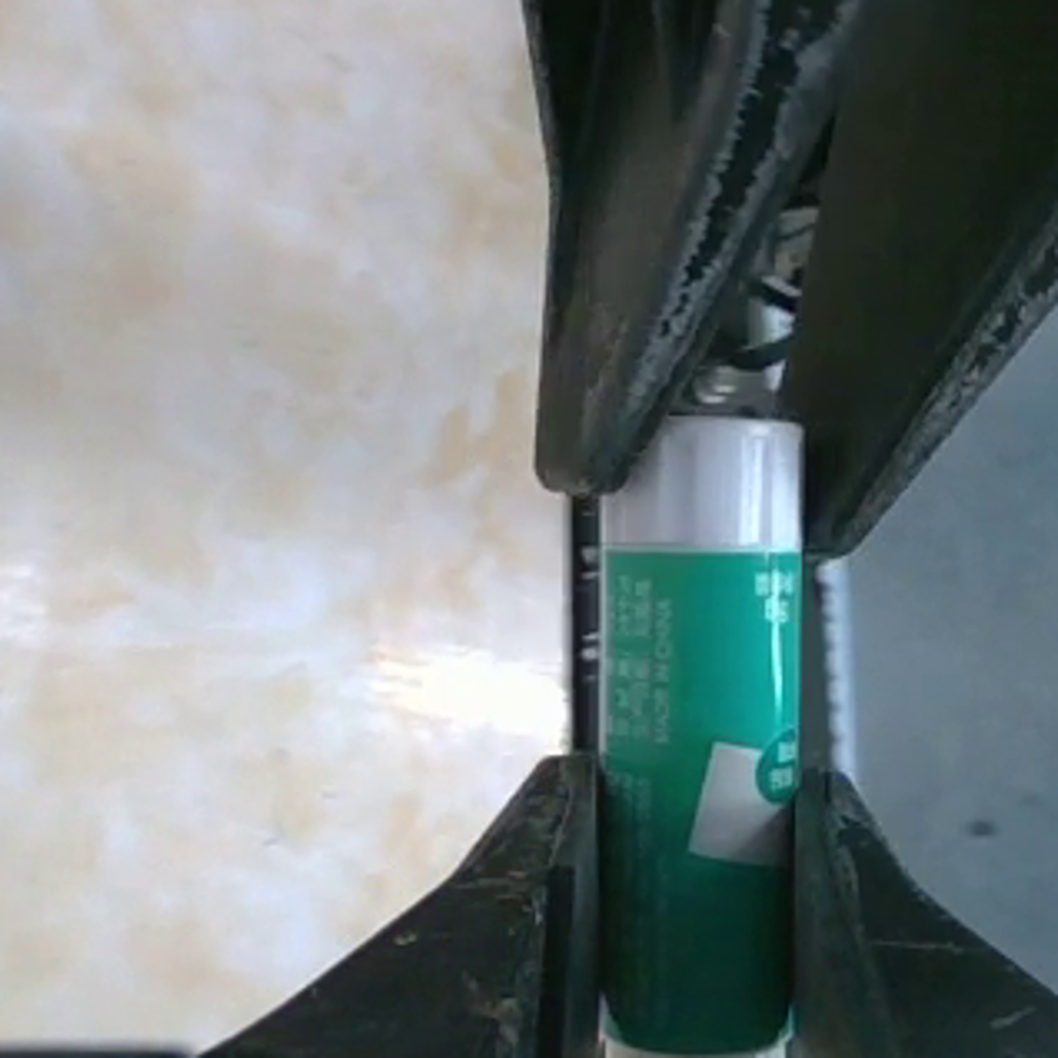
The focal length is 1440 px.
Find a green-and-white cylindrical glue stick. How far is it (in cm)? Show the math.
Position in the image: (703, 524)
Edges: (603, 802), (786, 804)
Size in the image = √((786 - 603)² + (804 - 802)²) = 183 px
Physical size ≈ 1.7 cm
Distance = focal length × physical size / size in the image = 1440 × 1.7 / 183 = 13.4 cm
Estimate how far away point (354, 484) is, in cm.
36.0
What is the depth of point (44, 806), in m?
0.284
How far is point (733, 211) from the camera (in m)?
0.114
